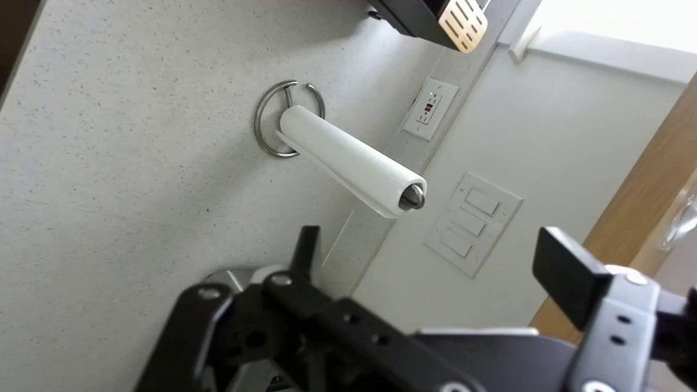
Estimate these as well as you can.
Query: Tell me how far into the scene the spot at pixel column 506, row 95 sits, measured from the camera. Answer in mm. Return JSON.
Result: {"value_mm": 791}
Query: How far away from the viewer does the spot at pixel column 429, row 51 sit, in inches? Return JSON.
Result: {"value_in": 33.4}
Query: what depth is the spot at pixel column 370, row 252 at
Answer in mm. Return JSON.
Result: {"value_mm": 877}
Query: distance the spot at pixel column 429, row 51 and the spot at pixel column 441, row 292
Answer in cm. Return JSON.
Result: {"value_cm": 50.1}
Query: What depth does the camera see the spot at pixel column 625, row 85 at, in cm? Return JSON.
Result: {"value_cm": 67.6}
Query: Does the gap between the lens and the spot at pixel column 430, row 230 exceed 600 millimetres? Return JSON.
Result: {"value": true}
